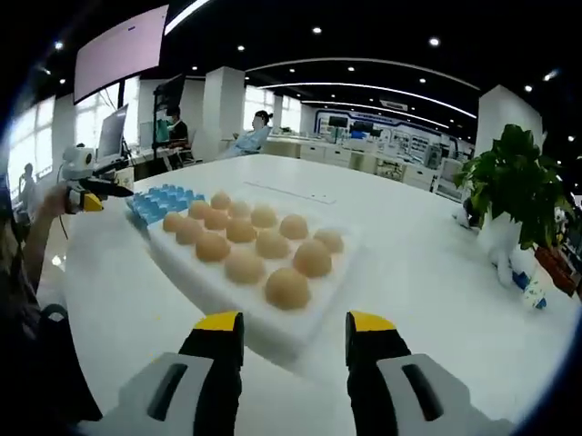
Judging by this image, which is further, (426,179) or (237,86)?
(237,86)

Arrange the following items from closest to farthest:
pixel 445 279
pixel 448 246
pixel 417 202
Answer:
pixel 445 279 → pixel 448 246 → pixel 417 202

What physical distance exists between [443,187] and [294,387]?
2884 mm

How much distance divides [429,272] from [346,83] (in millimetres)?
5205

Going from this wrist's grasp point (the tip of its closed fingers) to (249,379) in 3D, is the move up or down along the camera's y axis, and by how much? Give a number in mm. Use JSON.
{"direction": "down", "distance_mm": 82}

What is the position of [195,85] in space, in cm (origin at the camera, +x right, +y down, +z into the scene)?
(-265.0, -374.0, 361.1)

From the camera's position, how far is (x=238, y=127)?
13.855 feet

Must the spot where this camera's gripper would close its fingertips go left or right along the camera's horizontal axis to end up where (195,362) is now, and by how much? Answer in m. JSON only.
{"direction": "left", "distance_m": 0.049}

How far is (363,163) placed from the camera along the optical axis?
279.3 cm

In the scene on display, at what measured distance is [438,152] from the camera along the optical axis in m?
2.37

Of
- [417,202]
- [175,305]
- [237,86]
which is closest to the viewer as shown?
[175,305]

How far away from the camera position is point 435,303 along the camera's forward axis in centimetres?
19.5

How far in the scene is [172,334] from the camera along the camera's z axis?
0.518 ft

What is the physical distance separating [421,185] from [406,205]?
6.907 ft

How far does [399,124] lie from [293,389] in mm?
7093

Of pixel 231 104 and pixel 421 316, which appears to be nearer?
pixel 421 316

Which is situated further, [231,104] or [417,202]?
[231,104]

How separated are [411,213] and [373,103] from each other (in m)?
6.37

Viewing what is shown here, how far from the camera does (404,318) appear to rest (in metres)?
0.18

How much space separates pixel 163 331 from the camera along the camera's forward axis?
0.16 m

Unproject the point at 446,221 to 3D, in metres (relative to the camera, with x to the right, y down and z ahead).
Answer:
(0.502, -0.013, 0.488)

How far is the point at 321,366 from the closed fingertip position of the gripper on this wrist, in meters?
0.08

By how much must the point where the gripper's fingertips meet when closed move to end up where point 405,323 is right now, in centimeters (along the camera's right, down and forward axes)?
(12.0, 6.1, 4.9)

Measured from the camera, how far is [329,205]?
60.6 centimetres

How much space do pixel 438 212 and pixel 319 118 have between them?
22.329 feet

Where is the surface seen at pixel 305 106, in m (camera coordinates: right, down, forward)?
(0.401, -4.298, 5.999)

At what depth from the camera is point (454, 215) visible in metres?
0.54
